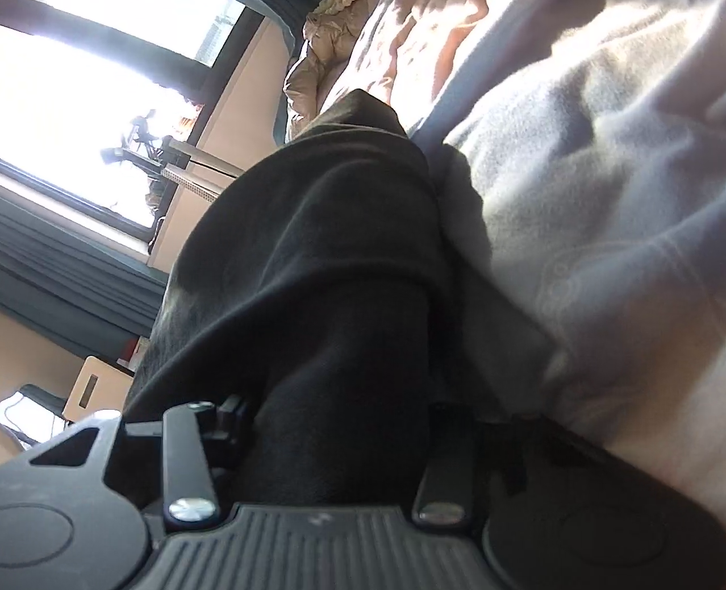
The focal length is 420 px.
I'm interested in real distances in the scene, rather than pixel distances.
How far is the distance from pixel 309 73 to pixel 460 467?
3.869 ft

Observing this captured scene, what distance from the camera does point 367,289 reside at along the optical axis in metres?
0.11

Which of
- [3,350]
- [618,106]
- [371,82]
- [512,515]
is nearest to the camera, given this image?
[512,515]

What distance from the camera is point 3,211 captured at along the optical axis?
1456mm

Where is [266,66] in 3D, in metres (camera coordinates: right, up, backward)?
(-0.354, 0.884, -1.440)

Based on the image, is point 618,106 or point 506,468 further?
point 618,106

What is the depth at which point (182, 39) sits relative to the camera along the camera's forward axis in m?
1.44

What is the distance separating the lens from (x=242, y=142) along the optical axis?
158.4 centimetres

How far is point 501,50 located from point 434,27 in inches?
7.32

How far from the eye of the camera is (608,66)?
0.406ft

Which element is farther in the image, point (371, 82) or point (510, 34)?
point (371, 82)

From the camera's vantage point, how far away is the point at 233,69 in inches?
58.84

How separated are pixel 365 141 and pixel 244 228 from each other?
0.06 meters

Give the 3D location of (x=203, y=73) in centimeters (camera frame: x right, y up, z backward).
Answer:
(-65.8, 94.5, -153.1)

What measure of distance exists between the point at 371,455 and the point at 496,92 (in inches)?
6.94

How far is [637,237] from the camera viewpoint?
0.09 metres

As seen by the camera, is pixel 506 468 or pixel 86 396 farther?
pixel 86 396

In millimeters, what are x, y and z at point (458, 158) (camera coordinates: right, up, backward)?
(44, 60, -179)

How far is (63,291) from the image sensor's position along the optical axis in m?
1.72

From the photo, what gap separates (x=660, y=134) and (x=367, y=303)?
0.10 meters

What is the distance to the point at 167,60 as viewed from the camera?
4.804ft

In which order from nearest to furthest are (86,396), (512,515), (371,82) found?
(512,515) → (371,82) → (86,396)

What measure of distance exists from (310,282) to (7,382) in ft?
7.37
